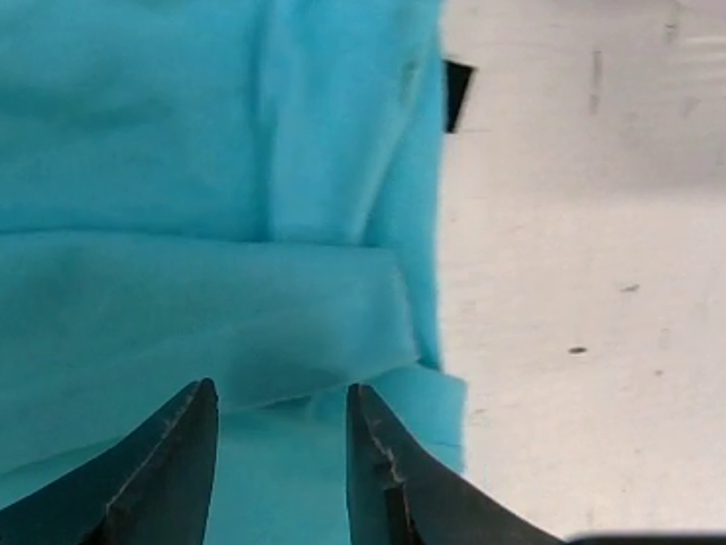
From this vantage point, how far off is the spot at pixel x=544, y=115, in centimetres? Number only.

19.4

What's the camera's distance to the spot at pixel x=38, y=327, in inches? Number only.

6.0

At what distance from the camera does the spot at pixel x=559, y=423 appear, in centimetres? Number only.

21.4

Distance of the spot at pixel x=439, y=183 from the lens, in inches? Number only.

7.4

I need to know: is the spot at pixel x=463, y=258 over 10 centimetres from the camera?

Yep.

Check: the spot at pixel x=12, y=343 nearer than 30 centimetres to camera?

Yep.

